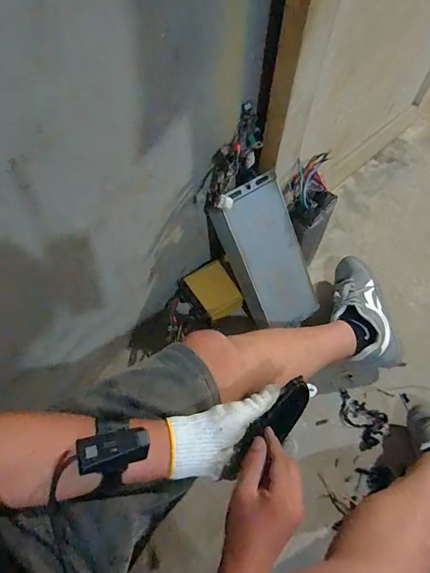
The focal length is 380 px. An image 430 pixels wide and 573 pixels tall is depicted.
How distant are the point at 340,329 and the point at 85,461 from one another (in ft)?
1.816

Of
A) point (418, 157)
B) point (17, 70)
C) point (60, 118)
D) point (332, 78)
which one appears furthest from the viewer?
point (418, 157)

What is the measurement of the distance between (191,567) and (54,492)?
374 mm

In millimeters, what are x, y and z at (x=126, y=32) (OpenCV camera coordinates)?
(-87, -247, 368)

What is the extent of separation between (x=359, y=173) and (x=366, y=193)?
0.263 ft

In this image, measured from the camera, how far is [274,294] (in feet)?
2.675

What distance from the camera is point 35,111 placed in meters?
0.371

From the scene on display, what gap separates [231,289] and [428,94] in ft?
2.866

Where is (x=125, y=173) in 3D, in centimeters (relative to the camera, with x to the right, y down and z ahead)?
(-12.4, -15.6, 52.2)

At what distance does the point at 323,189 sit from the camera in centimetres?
79.7

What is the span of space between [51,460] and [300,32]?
649 mm

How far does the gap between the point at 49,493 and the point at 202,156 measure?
1.754 ft

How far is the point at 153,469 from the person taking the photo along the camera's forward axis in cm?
42.7

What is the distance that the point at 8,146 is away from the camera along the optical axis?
14.68 inches

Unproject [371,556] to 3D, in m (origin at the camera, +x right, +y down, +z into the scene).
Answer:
(0.198, 0.342, 0.480)

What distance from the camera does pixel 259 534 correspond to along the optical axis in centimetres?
37.7

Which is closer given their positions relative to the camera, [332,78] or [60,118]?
[60,118]

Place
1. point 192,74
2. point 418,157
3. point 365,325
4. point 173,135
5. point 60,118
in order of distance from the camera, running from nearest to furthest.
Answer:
point 60,118 → point 192,74 → point 173,135 → point 365,325 → point 418,157

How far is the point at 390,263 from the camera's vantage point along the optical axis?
1.008 metres

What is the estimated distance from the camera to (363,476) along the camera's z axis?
748 millimetres

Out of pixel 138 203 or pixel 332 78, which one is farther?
pixel 332 78

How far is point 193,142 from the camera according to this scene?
0.610 meters

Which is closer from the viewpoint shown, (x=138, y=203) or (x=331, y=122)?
(x=138, y=203)
